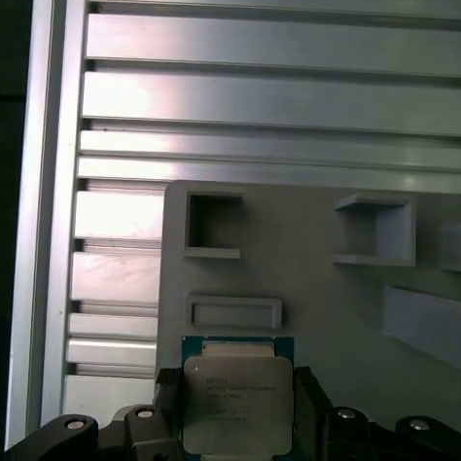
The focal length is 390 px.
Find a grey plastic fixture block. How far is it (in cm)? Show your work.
Location: (394, 212)
Edge pixels: (373, 264), (376, 193)
Apparent size = √((376 − 373)² + (264 − 193)²) = 71 px
Real size ≈ 3.8 cm
Depth = focal length × real size ÷ apparent size = 390 × 3.8 ÷ 71 = 20.9 cm
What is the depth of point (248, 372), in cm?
14.8
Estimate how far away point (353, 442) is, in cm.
9.9
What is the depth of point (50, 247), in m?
0.252
